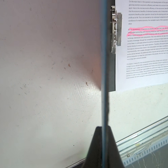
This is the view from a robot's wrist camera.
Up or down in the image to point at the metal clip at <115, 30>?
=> up
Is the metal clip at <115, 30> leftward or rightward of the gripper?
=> right
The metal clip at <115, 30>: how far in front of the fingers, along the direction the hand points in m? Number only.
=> 0.225
